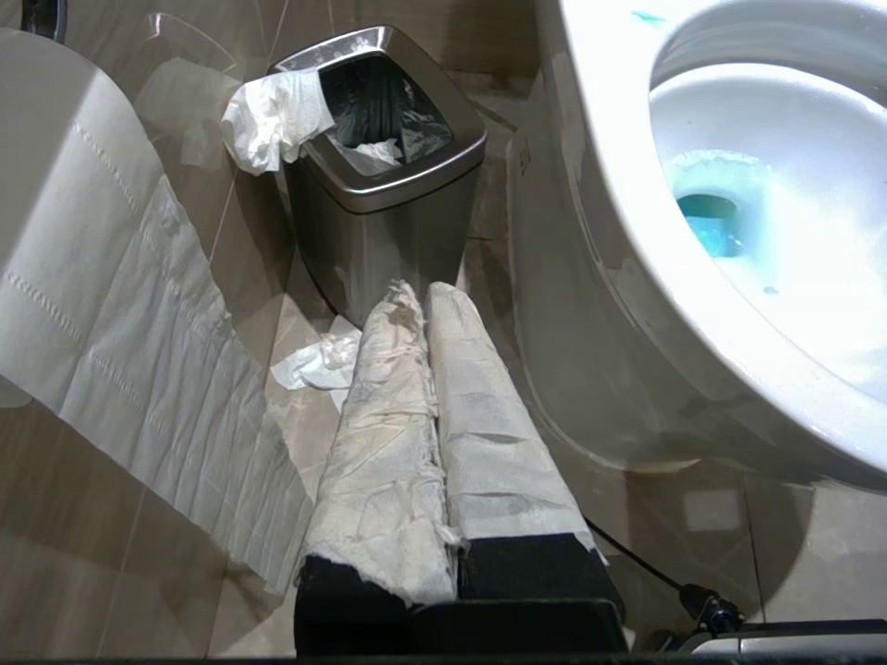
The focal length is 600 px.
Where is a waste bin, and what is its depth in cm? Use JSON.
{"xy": [382, 223], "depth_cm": 62.5}
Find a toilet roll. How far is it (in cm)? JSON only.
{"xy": [4, 250], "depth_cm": 15.3}
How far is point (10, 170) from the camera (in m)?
0.159
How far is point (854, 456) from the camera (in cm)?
31.7
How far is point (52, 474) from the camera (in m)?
0.338
